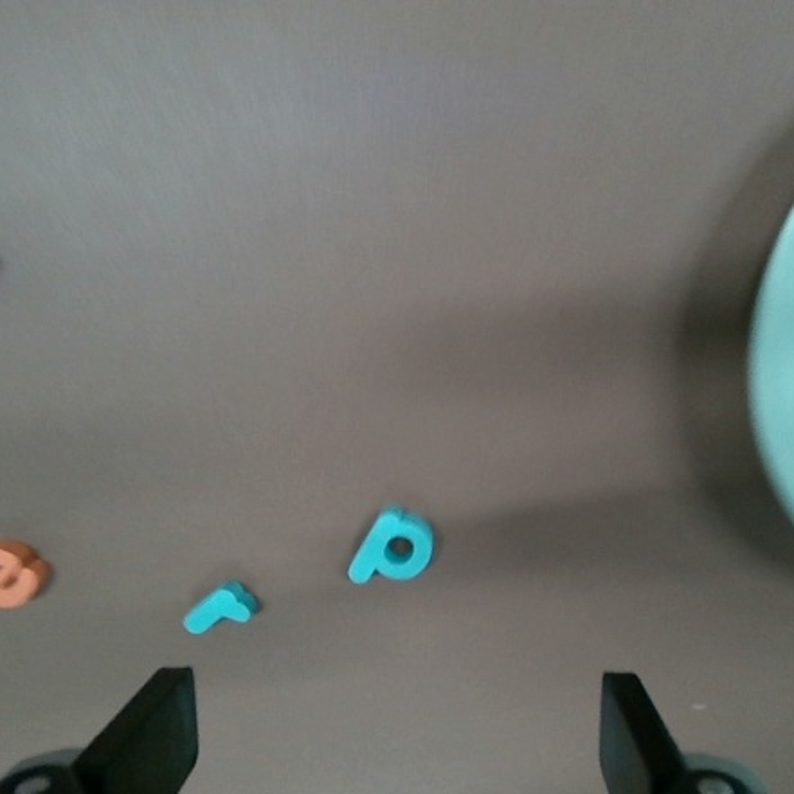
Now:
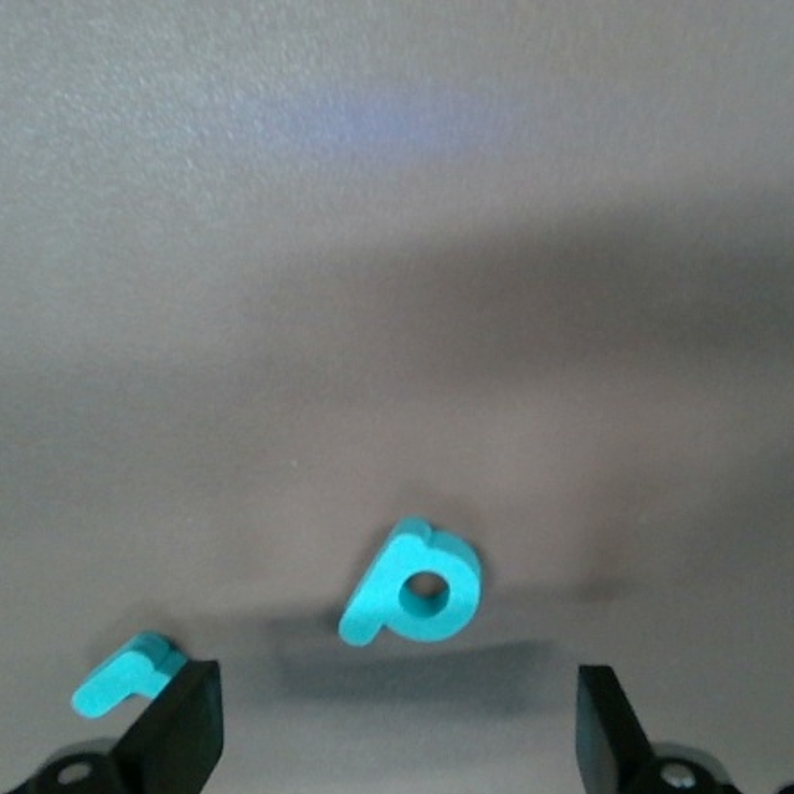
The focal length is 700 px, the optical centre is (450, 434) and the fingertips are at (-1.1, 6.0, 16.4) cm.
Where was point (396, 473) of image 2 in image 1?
[382, 477]
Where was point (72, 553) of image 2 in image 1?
[187, 531]
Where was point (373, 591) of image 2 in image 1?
[368, 550]
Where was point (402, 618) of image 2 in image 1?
[386, 565]
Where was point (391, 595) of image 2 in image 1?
[379, 551]
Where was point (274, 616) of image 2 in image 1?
[310, 566]
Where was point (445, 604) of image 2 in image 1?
[411, 555]
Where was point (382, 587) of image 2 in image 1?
[374, 547]
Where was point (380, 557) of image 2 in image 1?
[372, 529]
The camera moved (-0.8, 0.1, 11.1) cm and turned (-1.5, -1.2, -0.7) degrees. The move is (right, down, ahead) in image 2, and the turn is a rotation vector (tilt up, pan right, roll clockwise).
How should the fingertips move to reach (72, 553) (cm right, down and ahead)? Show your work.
Same point in image 1: (187, 531)
Lens distortion: small
Without the rotation = (187, 531) rotated by (1.5, 1.2, 0.7) degrees = (203, 509)
Disparity in x = 203 − 72 = 131 px
Pixels from centre = 203 − 450 = -247 px
Depth = (focal length × move right − pixels from centre × move ahead) ÷ disparity = (700 × (-0.8) − (-247) × 11.1) ÷ 131 = (-560 − (-2741.7)) ÷ 131 = 2181.7 ÷ 131 = 16.7 cm
Right of the camera ≈ -9.2 cm
Down from the camera ≈ 2.9 cm
Offset = (right, down, depth) − fingertips = (-9.2, 2.9, 16.7) − (-1.1, 6.0, 16.4) = (-8.1, -3.1, 0.3) cm
Is that point where the fingertips would close? no
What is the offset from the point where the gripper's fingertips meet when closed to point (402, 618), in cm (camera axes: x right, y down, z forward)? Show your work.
Same point in image 1: (386, 565)
Lens distortion: small
Without the rotation = (386, 565) rotated by (1.5, 1.2, 0.7) degrees = (400, 545)
Disparity in y = 545 − 618 = -73 px
Pixels from centre = 545 − 434 = 111 px
Depth = (focal length × move down − pixels from centre × move ahead) ÷ disparity = (700 × 0.1 − 111 × 11.1) ÷ (-73) = (70 − 1232.1) ÷ (-73) = -1162.1 ÷ (-73) = 15.9 cm
Right of the camera = (x − centre x) × depth ÷ focal length = (402 − 450) × 15.9 ÷ 700 = -1.1 cm
Down from the camera = (y − centre y) × depth ÷ focal length = (618 − 434) × 15.9 ÷ 700 = 4.2 cm
Offset = (right, down, depth) − fingertips = (-1.1, 4.2, 15.9) − (-1.1, 6.0, 16.4) = (0.0, -1.8, -0.5) cm
Is that point where the fingertips would close? no
